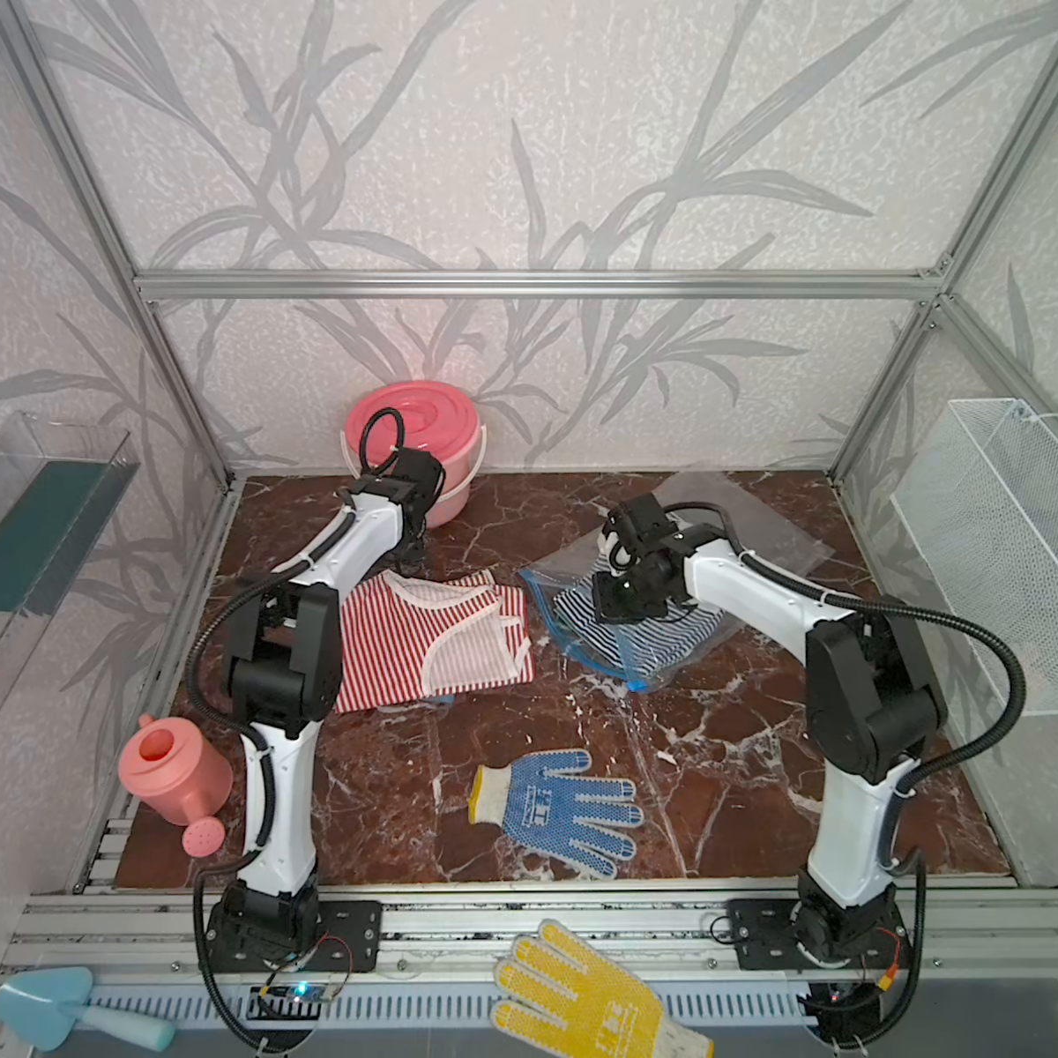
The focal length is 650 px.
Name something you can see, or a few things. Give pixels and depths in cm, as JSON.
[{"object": "blue dotted work glove", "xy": [542, 801], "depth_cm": 84.6}, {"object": "pink watering can", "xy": [168, 764], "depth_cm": 76.5}, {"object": "yellow dotted work glove", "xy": [605, 1003], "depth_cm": 70.6}]
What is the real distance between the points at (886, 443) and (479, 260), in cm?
77.6
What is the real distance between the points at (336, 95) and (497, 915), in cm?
101.0
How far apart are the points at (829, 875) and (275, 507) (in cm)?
99.4
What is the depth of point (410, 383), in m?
1.116
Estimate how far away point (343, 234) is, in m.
0.922
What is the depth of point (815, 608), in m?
0.559
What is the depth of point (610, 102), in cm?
79.9
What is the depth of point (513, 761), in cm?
87.9
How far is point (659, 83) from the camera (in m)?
0.786
